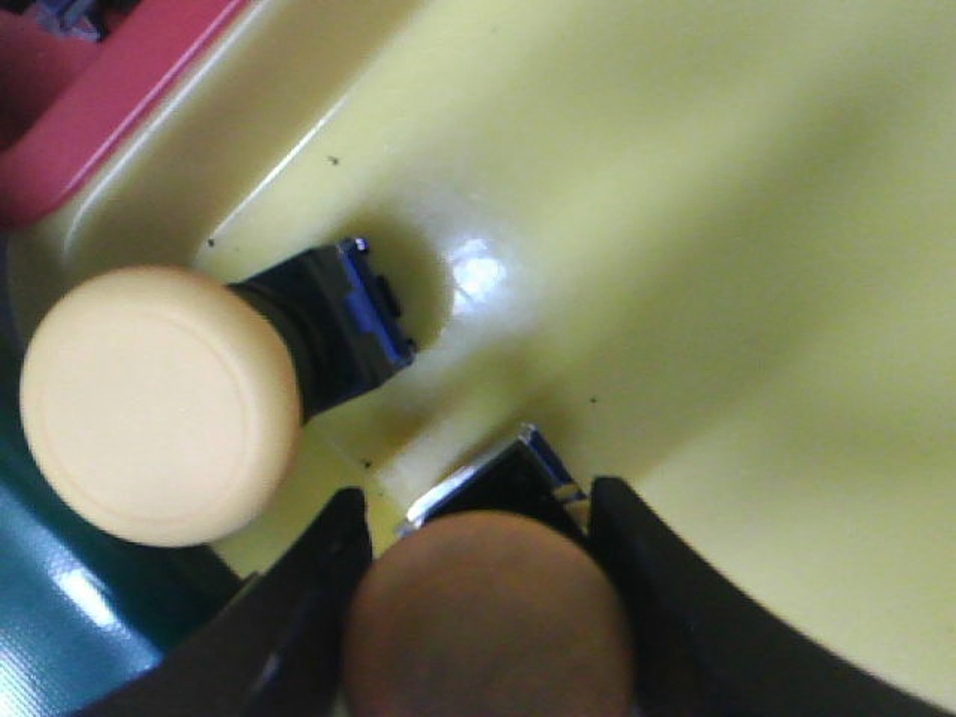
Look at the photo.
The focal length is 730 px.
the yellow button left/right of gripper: Left
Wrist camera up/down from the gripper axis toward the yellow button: Up
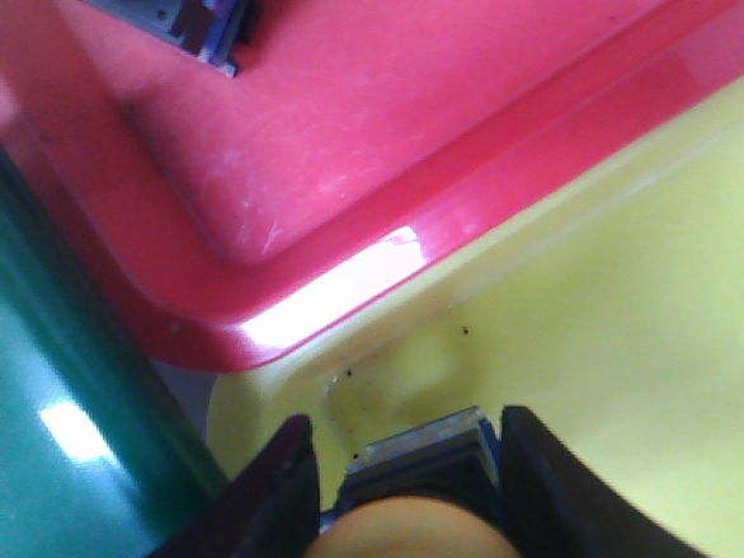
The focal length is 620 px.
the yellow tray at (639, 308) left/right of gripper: Right
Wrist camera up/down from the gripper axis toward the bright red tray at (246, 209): Up
